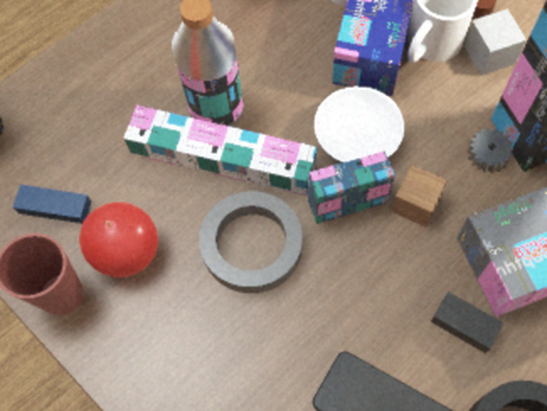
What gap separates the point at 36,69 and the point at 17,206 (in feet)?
0.622

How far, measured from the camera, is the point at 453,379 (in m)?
0.712

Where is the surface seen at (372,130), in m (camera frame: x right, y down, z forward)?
(0.119, -0.089, 0.836)

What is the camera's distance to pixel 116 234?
2.355 feet

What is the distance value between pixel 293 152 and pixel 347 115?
100 millimetres

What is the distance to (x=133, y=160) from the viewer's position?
83.4 cm

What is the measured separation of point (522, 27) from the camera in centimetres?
89.7

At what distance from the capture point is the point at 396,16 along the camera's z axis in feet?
2.722

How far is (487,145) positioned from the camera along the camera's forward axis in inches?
31.73

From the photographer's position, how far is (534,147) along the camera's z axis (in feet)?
2.512

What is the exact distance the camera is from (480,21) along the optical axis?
0.843 m

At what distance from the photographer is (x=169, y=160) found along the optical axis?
0.824 meters

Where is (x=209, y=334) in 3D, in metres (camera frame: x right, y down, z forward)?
(-0.067, 0.137, 0.744)

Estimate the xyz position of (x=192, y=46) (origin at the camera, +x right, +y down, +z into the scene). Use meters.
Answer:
(-0.078, -0.156, 0.717)
